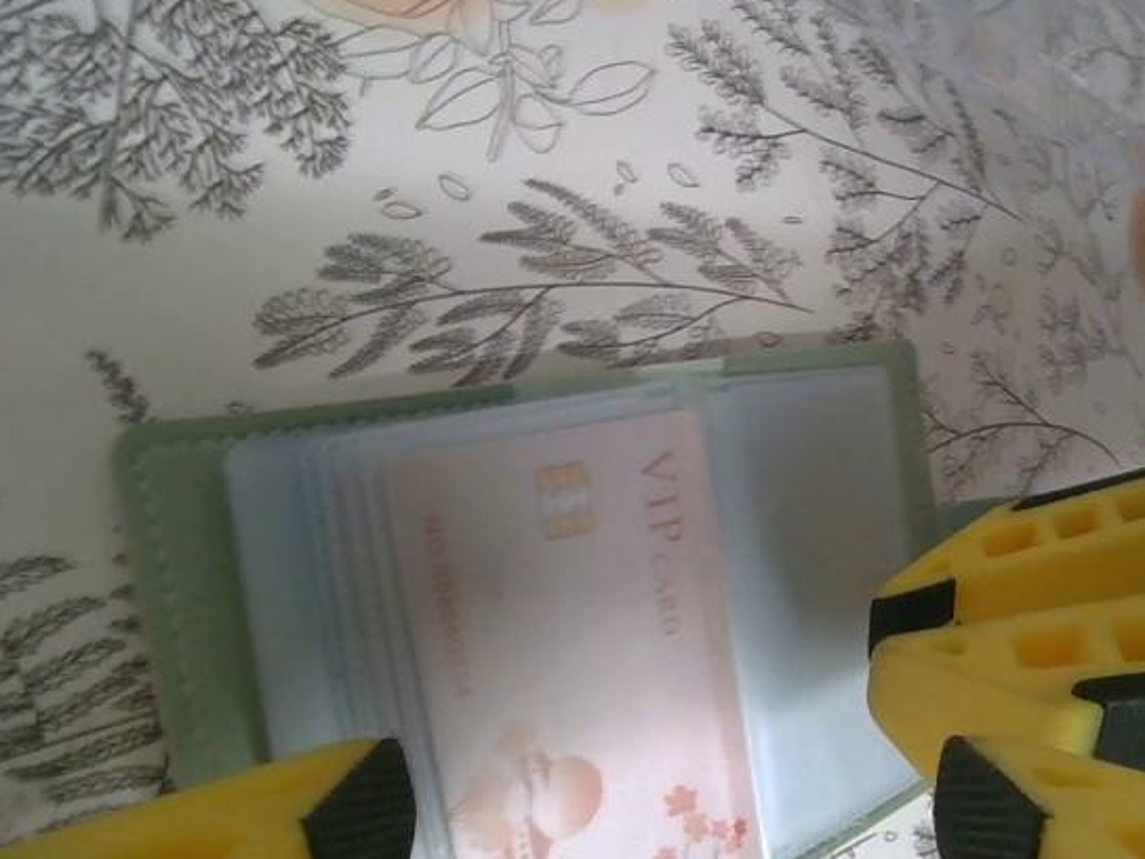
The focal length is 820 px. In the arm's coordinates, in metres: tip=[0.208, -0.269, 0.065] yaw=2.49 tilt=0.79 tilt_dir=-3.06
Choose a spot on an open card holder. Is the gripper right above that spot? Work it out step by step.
Open card holder: pixel (177, 580)
Spot straight below the gripper: (513, 708)
Offset right in the picture ≈ -0.045 m
Offset up in the picture ≈ 0.022 m
Picture right, in the arm's axes = (cos(yaw), sin(yaw)) = (cos(2.49), sin(2.49)) = (-0.795, 0.606)
Picture up, in the arm's axes = (-sin(yaw), cos(yaw)) = (-0.606, -0.795)
Move = offset right * picture right + offset up * picture up = -0.045 * (-0.795, 0.606) + 0.022 * (-0.606, -0.795) = (0.022, -0.045) m
New position = tip + move = (0.208, -0.269) + (0.022, -0.045) = (0.230, -0.314) m
Length of the move = sqrt(0.022^2 + (-0.045)^2) = 0.050 m
Lined up (within 0.02 m)? 0.050 >= 0.02, so no
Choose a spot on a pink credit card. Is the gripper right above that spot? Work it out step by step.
Pink credit card: pixel (577, 643)
Spot straight below the gripper: (513, 708)
Offset right in the picture ≈ 0.011 m
Offset up in the picture ≈ 0.009 m
Picture right, in the arm's axes = (cos(yaw), sin(yaw)) = (cos(2.49), sin(2.49)) = (-0.795, 0.606)
Picture up, in the arm's axes = (-sin(yaw), cos(yaw)) = (-0.606, -0.795)
Move = offset right * picture right + offset up * picture up = 0.011 * (-0.795, 0.606) + 0.009 * (-0.606, -0.795) = (-0.014, 0.000) m
New position = tip + move = (0.208, -0.269) + (-0.014, 0.000) = (0.194, -0.269) m
Length of the move = sqrt((-0.014)^2 + 0.000^2) = 0.014 m
Lined up (within 0.02 m)? 0.014 < 0.02, so yes
